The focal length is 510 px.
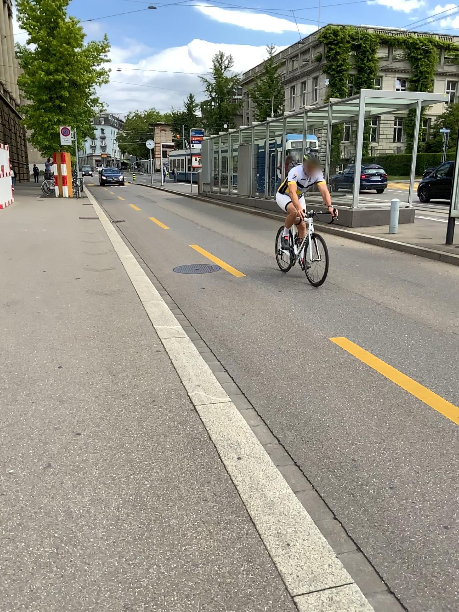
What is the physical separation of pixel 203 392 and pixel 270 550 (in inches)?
56.7

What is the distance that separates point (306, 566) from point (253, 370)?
2.11 m

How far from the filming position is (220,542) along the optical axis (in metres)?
1.96

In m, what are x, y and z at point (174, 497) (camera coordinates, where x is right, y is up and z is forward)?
(-0.24, -0.84, 2.22)

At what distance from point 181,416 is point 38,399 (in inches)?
35.5

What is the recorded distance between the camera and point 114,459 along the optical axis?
8.17 feet

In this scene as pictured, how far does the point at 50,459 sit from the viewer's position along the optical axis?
247 cm

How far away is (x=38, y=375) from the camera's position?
3.46 m

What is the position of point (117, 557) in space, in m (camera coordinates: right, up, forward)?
(-0.42, -0.93, 1.86)

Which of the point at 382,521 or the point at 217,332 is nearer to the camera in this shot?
the point at 382,521

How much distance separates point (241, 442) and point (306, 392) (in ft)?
3.07

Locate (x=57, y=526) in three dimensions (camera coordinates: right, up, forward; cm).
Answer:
(-69, -88, 202)

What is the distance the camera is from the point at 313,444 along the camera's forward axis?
2.85 m

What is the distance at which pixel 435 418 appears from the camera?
3.07 m

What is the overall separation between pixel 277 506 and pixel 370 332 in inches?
111

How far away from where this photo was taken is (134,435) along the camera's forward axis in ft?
8.93

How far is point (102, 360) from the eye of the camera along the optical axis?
374 cm

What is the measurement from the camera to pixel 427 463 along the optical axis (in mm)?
2625

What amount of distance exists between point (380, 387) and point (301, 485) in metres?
1.28
